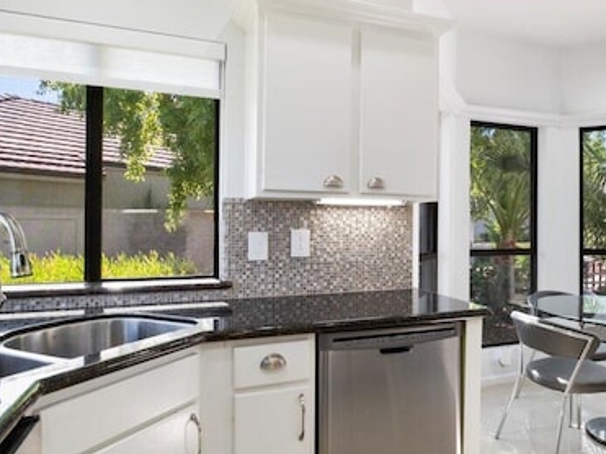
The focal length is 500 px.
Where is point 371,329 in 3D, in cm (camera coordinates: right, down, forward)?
(26, 38, 184)

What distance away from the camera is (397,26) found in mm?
2240

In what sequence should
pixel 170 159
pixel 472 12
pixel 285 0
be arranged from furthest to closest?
pixel 472 12 → pixel 170 159 → pixel 285 0

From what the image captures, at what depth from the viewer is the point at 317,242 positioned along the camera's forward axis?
8.18 ft

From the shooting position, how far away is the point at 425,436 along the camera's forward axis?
192 centimetres

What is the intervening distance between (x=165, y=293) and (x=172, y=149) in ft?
2.27

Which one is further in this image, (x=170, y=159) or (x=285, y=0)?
(x=170, y=159)

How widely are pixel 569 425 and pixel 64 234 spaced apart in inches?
123

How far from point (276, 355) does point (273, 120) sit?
0.96 m

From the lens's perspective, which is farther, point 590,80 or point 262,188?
point 590,80

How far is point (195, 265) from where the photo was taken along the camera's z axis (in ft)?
8.20

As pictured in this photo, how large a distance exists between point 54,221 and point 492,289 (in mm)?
3258

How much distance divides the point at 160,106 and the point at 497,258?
116 inches

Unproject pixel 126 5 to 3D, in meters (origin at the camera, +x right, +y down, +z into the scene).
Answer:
(-0.77, -0.98, 2.29)

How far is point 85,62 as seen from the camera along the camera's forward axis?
2.28 metres

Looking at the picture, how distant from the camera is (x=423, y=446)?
1.92 m

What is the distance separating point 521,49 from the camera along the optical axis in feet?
13.3

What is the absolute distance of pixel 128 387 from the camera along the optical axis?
58.2 inches

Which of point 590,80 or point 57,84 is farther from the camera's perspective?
point 590,80

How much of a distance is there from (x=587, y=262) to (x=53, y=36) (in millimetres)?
4119

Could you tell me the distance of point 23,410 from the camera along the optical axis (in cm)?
111

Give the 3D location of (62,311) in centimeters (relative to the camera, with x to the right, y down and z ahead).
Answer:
(-97, 34, 214)

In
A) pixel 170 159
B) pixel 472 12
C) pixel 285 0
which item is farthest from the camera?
pixel 472 12
